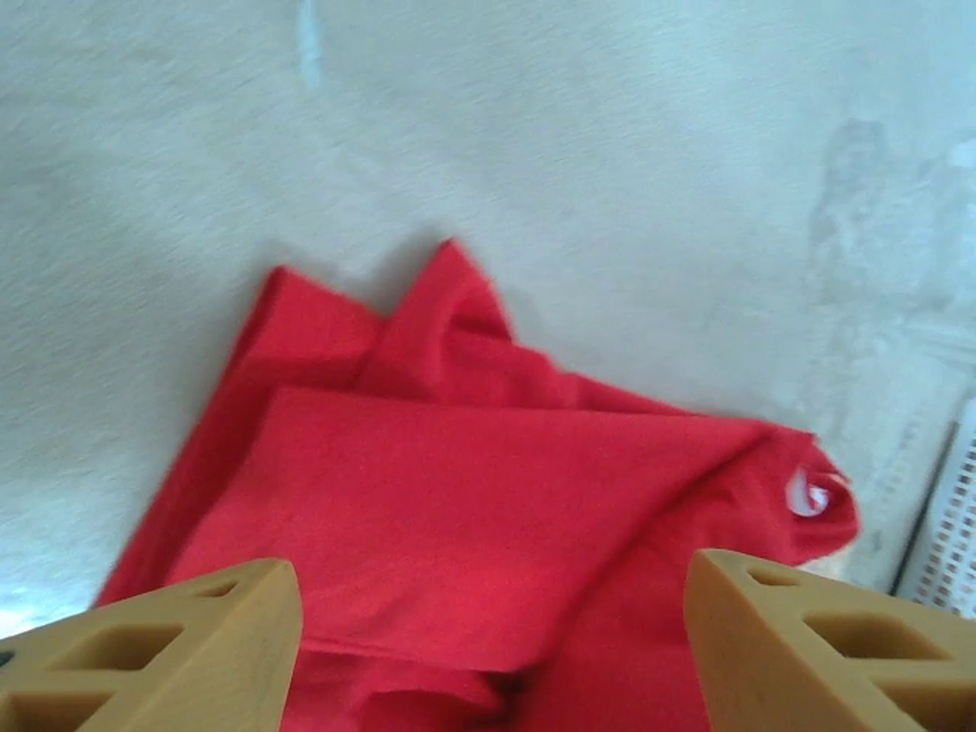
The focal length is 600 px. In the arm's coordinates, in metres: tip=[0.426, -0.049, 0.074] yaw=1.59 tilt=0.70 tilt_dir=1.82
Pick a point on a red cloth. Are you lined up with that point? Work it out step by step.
Red cloth: pixel (490, 517)
Where the gripper would land if lowered vertically: (353, 473)
Gap right in the picture ≈ 0.035 m
Gap up in the picture ≈ -0.023 m
Picture right, in the arm's axes = (cos(yaw), sin(yaw)) = (cos(1.59), sin(1.59)) = (-0.019, 1.000)
Picture up, in the arm's axes = (-sin(yaw), cos(yaw)) = (-1.000, -0.019)
Move = gap right × picture right + gap up × picture up = 0.035 × (-0.019, 1.000) + (-0.023) × (-1.000, -0.019) = (0.022, 0.035) m
Goal = tip + move = (0.426, -0.049) + (0.022, 0.035) = (0.448, -0.014) m
Length of the move = √(0.022² + 0.035²) = 0.041 m
Lined up (within 0.02 m)? 0.041 ≥ 0.02, so no
